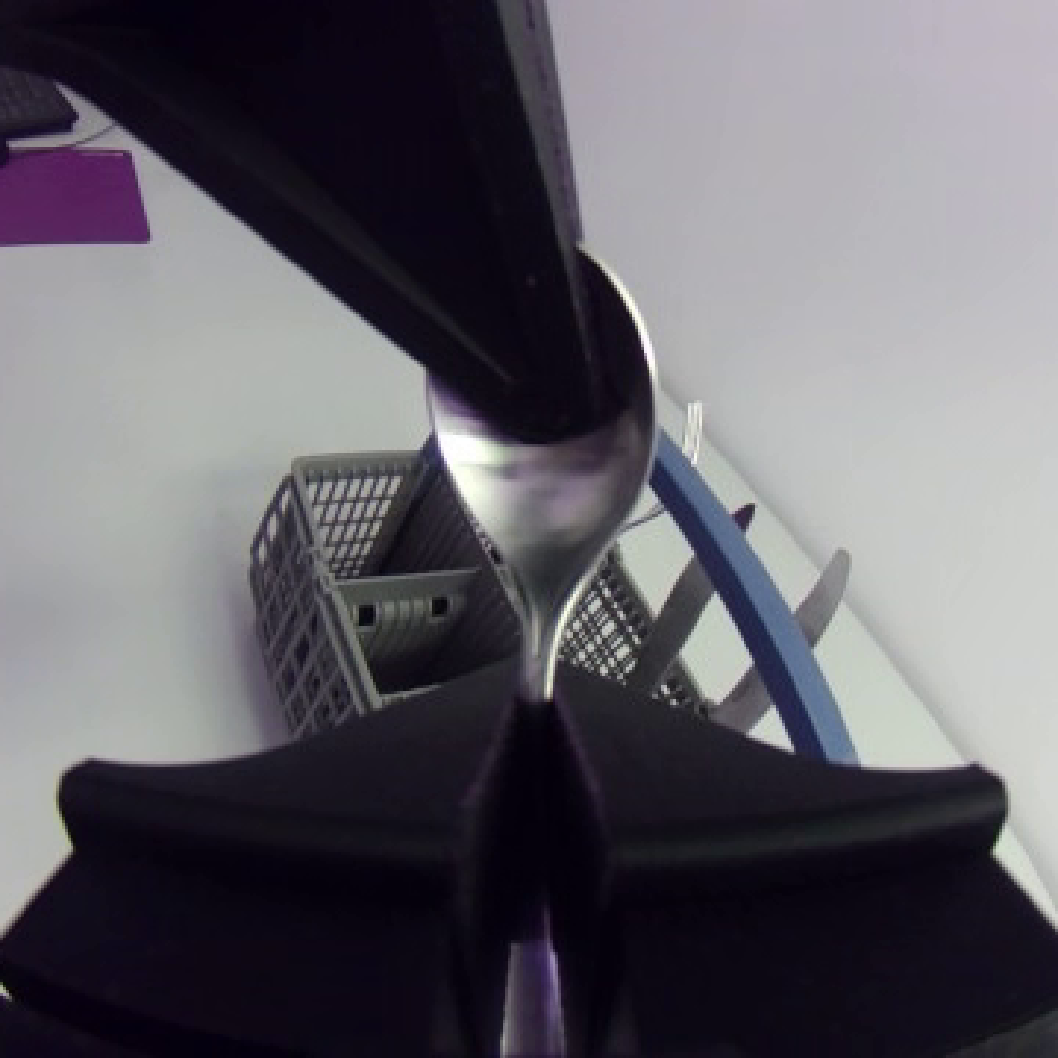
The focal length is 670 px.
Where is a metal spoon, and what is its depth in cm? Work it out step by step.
Pixel: (548, 495)
Edge pixels: (469, 507), (653, 445)
Span in pixels = √((653 − 469)² + (507 − 445)²) = 194 px
True span ≈ 2.5 cm
Depth = focal length × true span ÷ span in pixels = 670 × 2.5 ÷ 194 = 8.6 cm
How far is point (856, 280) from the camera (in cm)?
63.8
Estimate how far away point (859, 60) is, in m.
0.57
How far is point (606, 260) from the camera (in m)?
0.87
